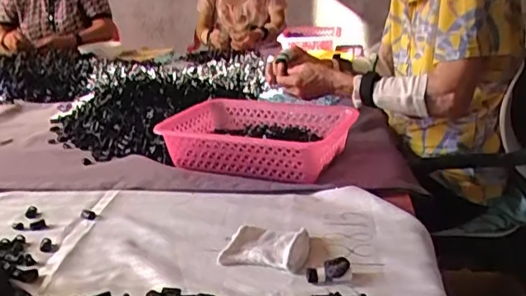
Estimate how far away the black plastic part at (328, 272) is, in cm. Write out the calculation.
Opposite edges: (305, 274), (350, 267)
Actual size ≈ 4.8 cm
Size in pixels = √((350 − 305)² + (274 − 267)²) = 46 px
Focal length ≈ 520 px
Depth = focal length × actual size ÷ size in pixels = 520 × 4.8 ÷ 46 = 54.3 cm
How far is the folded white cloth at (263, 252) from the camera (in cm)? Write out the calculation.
Opposite edges: (220, 251), (306, 260)
Actual size ≈ 10.2 cm
Size in pixels = √((306 − 220)² + (260 − 251)²) = 86 px
Depth = focal length × actual size ÷ size in pixels = 520 × 10.2 ÷ 86 = 61.7 cm
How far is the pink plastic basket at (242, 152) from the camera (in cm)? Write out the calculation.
Opposite edges: (153, 129), (346, 141)
Actual size ≈ 32.1 cm
Size in pixels = √((346 − 153)² + (141 − 129)²) = 193 px
Depth = focal length × actual size ÷ size in pixels = 520 × 32.1 ÷ 193 = 86.5 cm
